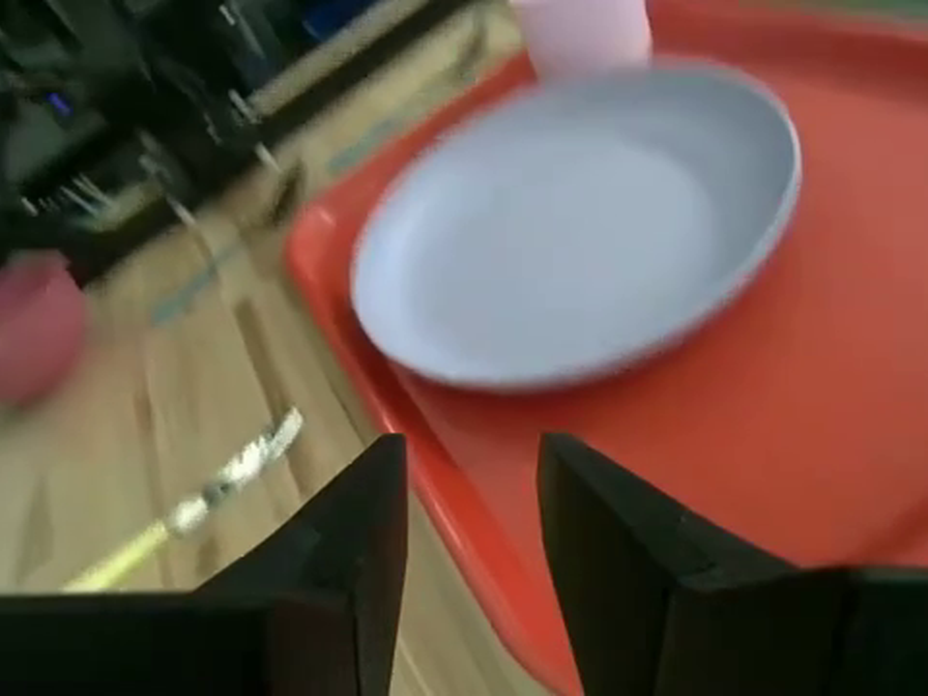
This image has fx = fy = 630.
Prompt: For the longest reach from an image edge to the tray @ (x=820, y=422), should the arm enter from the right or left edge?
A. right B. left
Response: B

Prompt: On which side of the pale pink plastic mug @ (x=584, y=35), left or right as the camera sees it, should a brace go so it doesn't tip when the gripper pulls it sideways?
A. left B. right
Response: A

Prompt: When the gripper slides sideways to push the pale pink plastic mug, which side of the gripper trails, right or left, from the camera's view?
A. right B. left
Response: B

